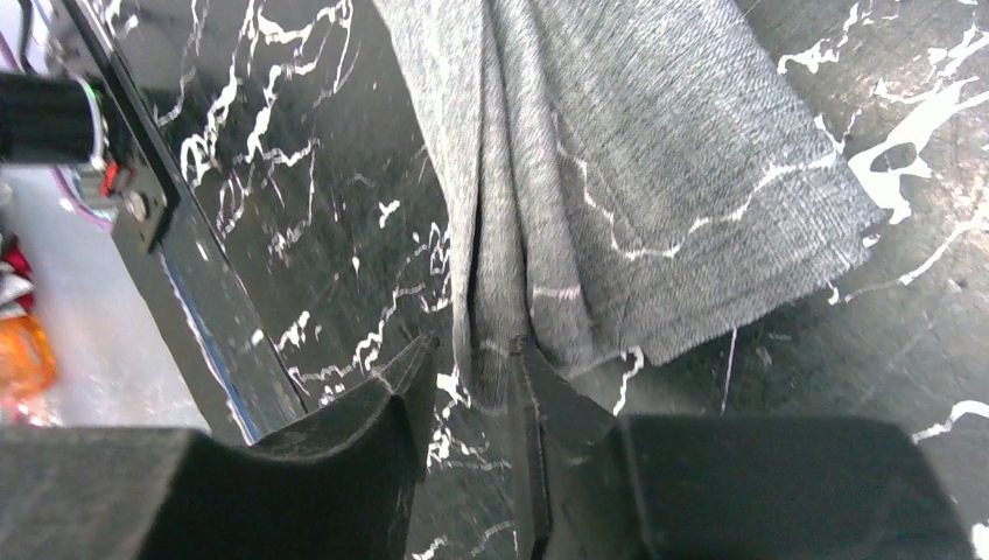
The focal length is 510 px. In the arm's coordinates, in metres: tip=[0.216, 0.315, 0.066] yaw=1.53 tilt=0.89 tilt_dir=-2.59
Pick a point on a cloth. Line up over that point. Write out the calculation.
Cloth: pixel (660, 204)
Spot straight below the gripper: (480, 340)
Error right in the picture: about 0.045 m
Error up in the picture: about 0.040 m
Picture right, in the arm's axes = (cos(yaw), sin(yaw)) = (cos(1.53), sin(1.53)) = (0.041, 0.999)
Picture up, in the arm's axes = (-sin(yaw), cos(yaw)) = (-0.999, 0.041)
Move = error right * picture right + error up * picture up = 0.045 * (0.041, 0.999) + 0.040 * (-0.999, 0.041) = (-0.038, 0.047) m
Goal = tip + move = (0.216, 0.315) + (-0.038, 0.047) = (0.178, 0.362) m
Length of the move = sqrt((-0.038)^2 + 0.047^2) = 0.060 m
Lined up already (within 0.02 m)? 0.060 >= 0.02, so no
